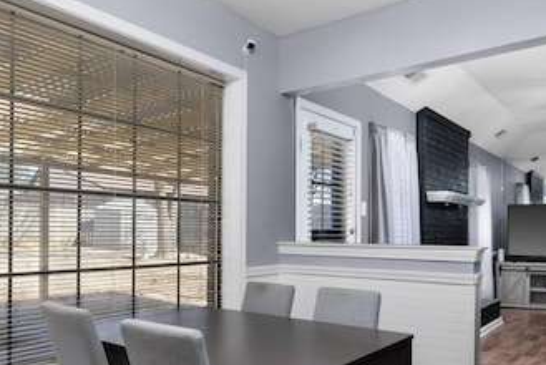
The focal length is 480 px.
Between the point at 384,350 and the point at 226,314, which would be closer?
the point at 384,350

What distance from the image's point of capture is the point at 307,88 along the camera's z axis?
3396mm

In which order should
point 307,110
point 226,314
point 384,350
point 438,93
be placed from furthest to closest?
point 438,93
point 307,110
point 226,314
point 384,350

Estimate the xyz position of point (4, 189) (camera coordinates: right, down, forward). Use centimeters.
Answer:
(-113, 4, 212)

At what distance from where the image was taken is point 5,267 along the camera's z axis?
2.10 metres

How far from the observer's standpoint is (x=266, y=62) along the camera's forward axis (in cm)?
345

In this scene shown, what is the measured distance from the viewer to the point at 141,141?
8.79ft

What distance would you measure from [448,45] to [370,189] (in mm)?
1662

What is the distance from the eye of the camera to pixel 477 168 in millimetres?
6661

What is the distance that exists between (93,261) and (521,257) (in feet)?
23.2

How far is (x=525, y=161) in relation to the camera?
8153 mm

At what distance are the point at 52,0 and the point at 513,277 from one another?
7278 mm

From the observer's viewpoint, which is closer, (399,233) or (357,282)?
(357,282)

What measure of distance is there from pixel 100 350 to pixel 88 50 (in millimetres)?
1486

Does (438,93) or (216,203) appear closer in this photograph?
(216,203)

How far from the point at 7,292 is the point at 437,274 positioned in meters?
2.20

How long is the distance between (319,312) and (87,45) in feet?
5.80

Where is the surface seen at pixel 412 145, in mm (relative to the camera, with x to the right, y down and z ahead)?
(1427, -362, 4867)

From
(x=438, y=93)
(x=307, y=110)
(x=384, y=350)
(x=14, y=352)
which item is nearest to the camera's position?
(x=384, y=350)

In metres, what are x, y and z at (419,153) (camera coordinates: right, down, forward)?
(1.50, -0.28, 4.88)

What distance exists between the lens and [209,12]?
3079 millimetres

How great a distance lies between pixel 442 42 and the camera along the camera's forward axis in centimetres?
278

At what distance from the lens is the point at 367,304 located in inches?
92.2
